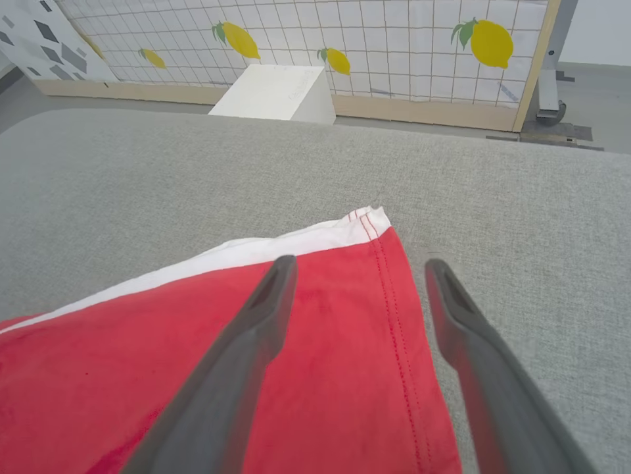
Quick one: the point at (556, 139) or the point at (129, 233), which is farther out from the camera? the point at (556, 139)
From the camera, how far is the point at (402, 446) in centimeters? 14.4 centimeters
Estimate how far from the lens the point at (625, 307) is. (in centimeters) 15.9 centimeters
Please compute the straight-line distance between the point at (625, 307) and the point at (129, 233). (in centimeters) 34.6 centimeters
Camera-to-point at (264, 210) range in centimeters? 26.1 centimeters
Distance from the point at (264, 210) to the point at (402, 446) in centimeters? 18.2 centimeters
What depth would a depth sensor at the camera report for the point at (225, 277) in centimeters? 21.7 centimeters
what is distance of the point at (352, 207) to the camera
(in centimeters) 24.4 centimeters
